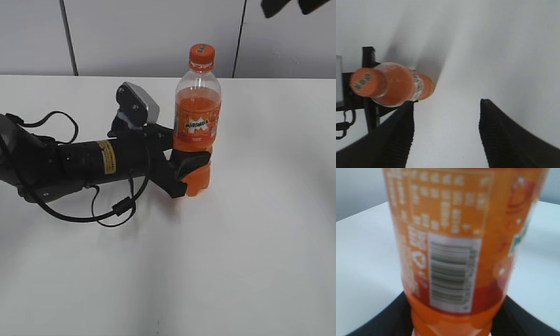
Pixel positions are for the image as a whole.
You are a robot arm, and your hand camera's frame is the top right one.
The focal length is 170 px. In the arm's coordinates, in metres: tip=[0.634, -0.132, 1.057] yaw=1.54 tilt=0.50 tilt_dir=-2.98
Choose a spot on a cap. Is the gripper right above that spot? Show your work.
Cap: pixel (363, 81)
Where the gripper would land: (457, 96)
Gap right in the image ~ -0.090 m
Gap up in the image ~ 0.025 m
Image right, in the arm's axes = (cos(yaw), sin(yaw)) = (cos(1.54), sin(1.54)) = (0.031, 1.000)
Image up, in the arm's axes = (-sin(yaw), cos(yaw)) = (-1.000, 0.031)
Move = gap right * image right + gap up * image up = -0.090 * (0.031, 1.000) + 0.025 * (-1.000, 0.031) = (-0.028, -0.089) m
Target = tip + move = (0.634, -0.132) + (-0.028, -0.089) = (0.606, -0.221) m
Distance to move = sqrt((-0.028)**2 + (-0.089)**2) = 0.093 m
Lined up (within 0.02 m)? 0.093 >= 0.02, so no
